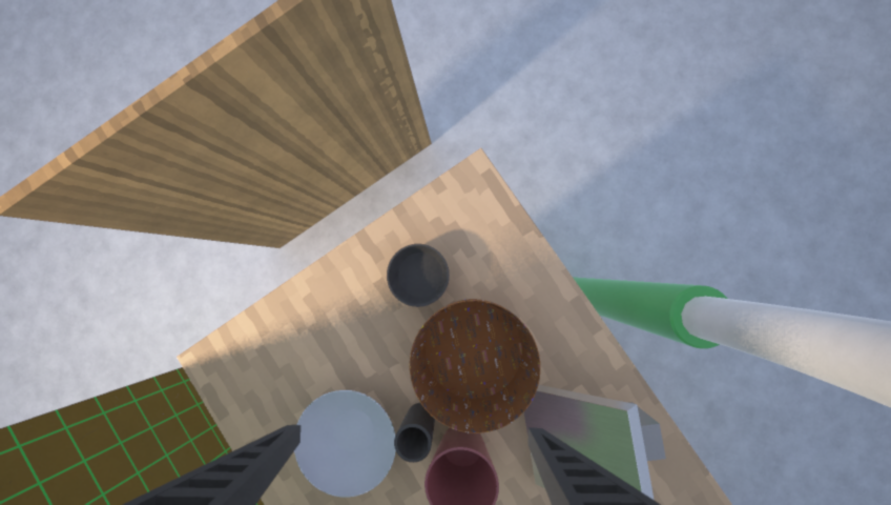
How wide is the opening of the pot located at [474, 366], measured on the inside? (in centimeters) 16.1 cm
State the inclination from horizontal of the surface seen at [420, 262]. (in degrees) 0°
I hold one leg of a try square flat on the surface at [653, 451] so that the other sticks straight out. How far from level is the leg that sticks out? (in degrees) 90°
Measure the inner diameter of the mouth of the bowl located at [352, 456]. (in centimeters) 14.5 cm
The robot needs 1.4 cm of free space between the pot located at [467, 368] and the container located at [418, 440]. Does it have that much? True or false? True
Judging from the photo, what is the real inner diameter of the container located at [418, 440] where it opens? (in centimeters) 4.1 cm
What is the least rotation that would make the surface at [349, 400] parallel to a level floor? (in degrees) 38°
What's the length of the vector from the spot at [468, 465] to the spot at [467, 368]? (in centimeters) 14.3 cm
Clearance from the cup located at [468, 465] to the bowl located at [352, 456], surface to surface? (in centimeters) 5.6 cm
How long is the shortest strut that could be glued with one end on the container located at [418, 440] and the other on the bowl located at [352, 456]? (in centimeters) 0.9 cm
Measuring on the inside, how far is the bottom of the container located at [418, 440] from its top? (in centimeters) 7.9 cm
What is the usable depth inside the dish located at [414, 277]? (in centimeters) 3.1 cm
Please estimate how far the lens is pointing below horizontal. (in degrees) 86°
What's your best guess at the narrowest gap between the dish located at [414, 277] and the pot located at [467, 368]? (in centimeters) 1.4 cm
